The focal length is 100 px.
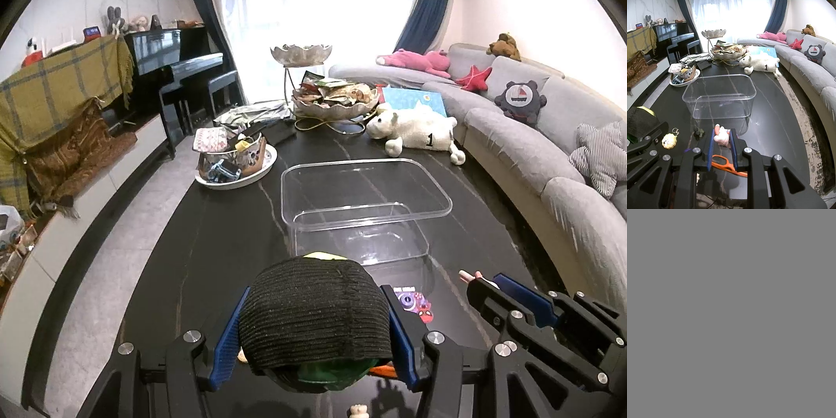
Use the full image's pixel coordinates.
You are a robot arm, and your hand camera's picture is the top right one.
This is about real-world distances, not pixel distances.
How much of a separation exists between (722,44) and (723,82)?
0.46 metres

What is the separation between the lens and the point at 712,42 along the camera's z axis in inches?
93.21

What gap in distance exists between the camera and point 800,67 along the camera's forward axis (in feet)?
2.80

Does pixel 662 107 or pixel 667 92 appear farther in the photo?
pixel 667 92

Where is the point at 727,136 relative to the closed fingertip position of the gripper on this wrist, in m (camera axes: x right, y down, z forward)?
(0.007, 0.001, -0.018)

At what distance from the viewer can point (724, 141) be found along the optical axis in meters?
0.11

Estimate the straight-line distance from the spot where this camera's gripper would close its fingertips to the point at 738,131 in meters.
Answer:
0.19

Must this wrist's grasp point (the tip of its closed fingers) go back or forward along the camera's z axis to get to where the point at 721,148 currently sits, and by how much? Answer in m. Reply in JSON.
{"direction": "forward", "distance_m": 0.137}

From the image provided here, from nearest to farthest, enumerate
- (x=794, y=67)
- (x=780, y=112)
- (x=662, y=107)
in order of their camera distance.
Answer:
1. (x=780, y=112)
2. (x=662, y=107)
3. (x=794, y=67)

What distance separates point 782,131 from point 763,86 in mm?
259

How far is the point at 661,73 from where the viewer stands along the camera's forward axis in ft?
4.38

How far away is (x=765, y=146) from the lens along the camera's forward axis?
265 mm

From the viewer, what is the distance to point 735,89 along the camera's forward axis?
42.9cm

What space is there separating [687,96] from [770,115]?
12.28 inches

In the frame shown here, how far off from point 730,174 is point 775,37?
2647 millimetres

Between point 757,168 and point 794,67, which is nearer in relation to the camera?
point 757,168

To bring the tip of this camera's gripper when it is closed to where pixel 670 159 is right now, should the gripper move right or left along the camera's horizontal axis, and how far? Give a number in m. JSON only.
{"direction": "left", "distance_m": 0.033}

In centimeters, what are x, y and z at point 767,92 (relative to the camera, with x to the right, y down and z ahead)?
(17.5, -5.7, 45.1)

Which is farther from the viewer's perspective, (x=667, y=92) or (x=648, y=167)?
(x=667, y=92)

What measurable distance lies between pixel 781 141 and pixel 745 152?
0.26 m

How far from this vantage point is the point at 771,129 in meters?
0.31

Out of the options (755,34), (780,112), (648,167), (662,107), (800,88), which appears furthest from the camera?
(755,34)

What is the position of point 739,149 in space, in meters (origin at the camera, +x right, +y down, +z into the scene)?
(0.007, 0.038, 0.078)

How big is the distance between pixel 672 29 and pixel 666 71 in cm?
117.3

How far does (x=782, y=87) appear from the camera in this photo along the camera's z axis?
118.5cm

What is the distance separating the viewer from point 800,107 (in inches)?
35.70

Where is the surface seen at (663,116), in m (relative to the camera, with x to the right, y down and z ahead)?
(-0.297, 0.052, 0.355)
